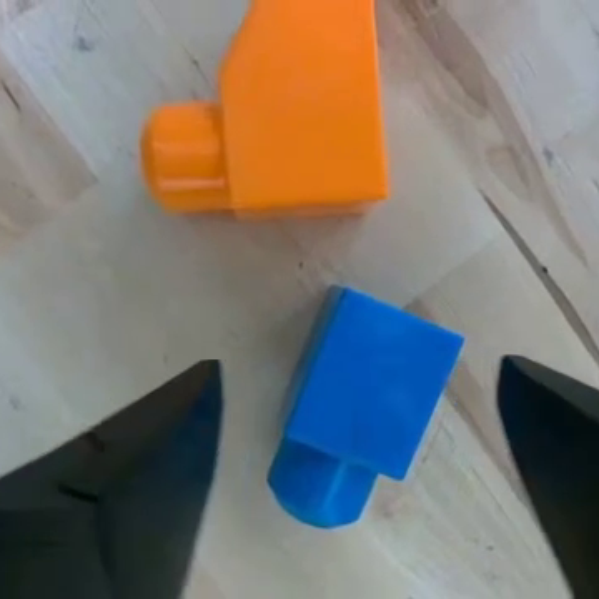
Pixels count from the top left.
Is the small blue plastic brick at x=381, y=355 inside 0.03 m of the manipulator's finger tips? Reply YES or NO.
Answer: YES
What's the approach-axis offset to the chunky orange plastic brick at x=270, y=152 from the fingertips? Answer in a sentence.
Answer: Counting only the direction the gripper points, the chunky orange plastic brick at x=270, y=152 is ahead of the jaw tips by 3.3 cm.
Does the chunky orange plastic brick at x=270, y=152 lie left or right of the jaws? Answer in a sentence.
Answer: The side of the gripper that the chunky orange plastic brick at x=270, y=152 is on is the left.
